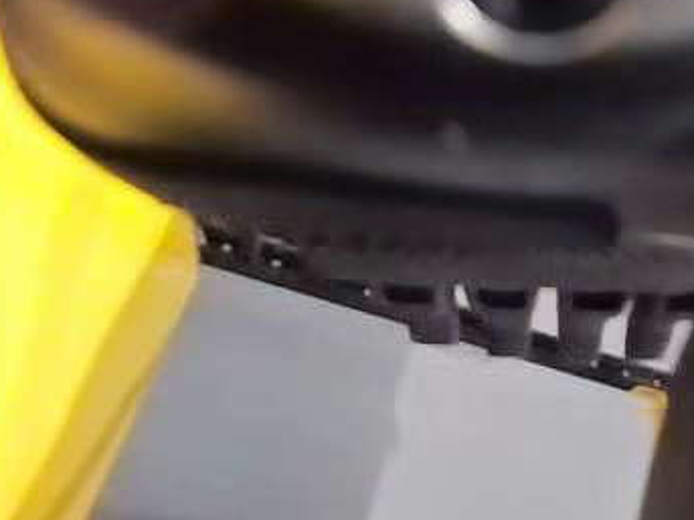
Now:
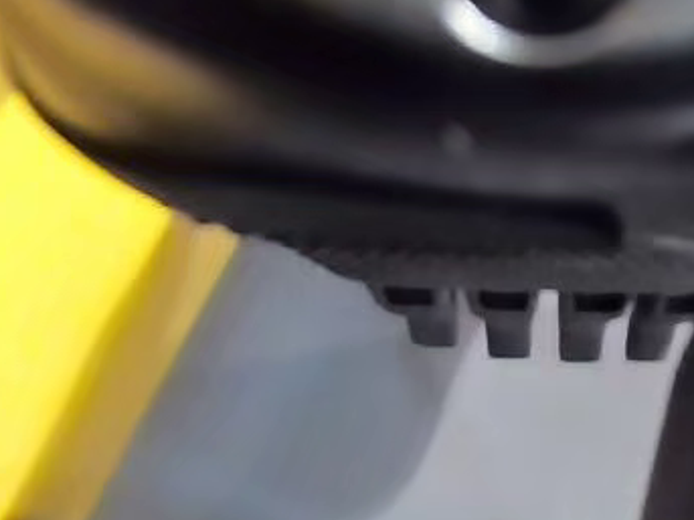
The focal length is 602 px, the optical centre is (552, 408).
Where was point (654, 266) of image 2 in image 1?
on the gripper
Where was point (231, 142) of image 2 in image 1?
on the gripper
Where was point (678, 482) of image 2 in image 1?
on the gripper
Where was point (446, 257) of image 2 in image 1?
on the gripper
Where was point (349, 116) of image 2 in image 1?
on the gripper
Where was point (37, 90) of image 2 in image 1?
on the gripper
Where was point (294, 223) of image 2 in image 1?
on the gripper
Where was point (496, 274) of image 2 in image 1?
on the gripper
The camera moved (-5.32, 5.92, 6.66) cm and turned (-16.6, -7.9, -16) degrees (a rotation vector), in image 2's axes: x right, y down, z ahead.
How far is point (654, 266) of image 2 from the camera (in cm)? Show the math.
Match in image 1: it moves with the camera, so can't triangulate
Estimated depth ≈ 6.9 cm
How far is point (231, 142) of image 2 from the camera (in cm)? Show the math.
Match in image 1: it moves with the camera, so can't triangulate
Estimated depth ≈ 5.3 cm
